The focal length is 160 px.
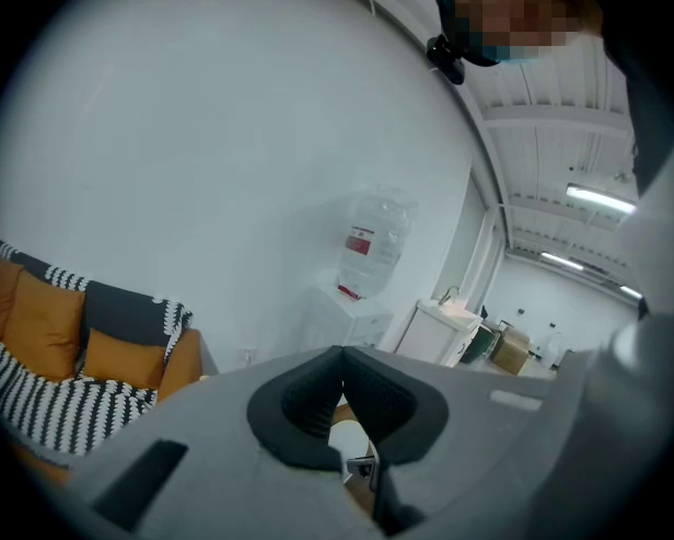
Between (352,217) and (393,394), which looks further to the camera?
(352,217)

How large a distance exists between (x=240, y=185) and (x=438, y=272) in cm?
168.1

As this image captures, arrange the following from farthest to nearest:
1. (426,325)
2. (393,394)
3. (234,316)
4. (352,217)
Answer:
(426,325)
(352,217)
(234,316)
(393,394)

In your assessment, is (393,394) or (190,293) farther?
(190,293)

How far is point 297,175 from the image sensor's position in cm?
62.6

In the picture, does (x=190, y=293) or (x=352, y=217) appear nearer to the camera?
(x=190, y=293)

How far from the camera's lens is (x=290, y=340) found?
86.9 cm

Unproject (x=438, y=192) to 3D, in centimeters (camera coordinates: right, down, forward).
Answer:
(79.8, -61.4, 110.4)

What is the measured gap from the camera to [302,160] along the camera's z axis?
0.613 m

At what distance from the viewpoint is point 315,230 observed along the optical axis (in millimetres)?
746

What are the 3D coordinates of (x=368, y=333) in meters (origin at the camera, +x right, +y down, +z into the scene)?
(0.136, 0.280, 0.692)

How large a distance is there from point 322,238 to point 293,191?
0.249 m

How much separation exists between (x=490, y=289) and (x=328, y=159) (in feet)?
17.177

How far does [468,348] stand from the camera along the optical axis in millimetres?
2005

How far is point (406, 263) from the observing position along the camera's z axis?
114.3 centimetres

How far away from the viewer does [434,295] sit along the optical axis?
188.7 centimetres

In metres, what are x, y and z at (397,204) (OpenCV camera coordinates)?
(0.256, -0.278, 0.643)

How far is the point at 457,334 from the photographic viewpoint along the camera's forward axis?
1.100 m

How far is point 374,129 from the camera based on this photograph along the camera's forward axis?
702mm

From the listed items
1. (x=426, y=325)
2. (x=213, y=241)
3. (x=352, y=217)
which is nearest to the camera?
(x=213, y=241)

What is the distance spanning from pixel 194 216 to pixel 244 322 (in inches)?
20.12

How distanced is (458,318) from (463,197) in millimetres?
1256

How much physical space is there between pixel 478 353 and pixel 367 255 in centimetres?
294.1
